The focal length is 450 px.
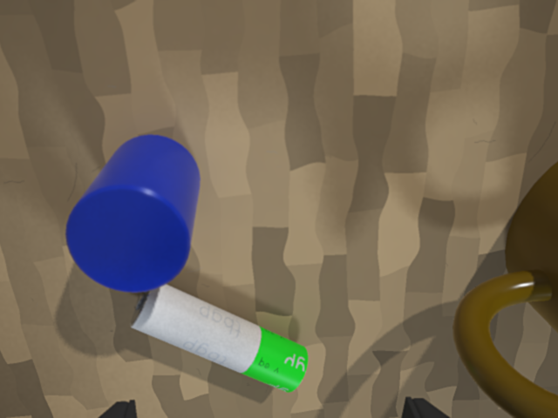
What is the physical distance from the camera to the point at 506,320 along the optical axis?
18.7 centimetres

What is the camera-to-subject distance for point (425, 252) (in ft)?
0.556

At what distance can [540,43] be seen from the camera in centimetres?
14.1

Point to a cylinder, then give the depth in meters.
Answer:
(137,216), 0.105 meters

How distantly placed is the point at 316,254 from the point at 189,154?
59mm

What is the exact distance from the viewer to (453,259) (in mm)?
172

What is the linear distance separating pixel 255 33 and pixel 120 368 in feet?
0.456

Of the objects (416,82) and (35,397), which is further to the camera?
(35,397)

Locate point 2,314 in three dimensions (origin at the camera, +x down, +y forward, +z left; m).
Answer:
(0.040, 0.164, 0.105)

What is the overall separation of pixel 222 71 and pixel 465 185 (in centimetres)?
9.0

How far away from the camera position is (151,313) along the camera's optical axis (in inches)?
5.85

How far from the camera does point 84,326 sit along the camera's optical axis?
17.0 cm

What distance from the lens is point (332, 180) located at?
0.154 meters

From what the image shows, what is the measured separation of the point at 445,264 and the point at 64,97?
143 millimetres

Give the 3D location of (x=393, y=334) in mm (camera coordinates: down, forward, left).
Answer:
(50, 185, -46)

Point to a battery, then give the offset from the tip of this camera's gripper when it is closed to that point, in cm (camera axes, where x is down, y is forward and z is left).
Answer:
(220, 337), offset (-1.6, 2.4, 1.8)

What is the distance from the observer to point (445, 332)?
0.613 feet

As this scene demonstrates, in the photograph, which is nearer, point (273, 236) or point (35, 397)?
point (273, 236)
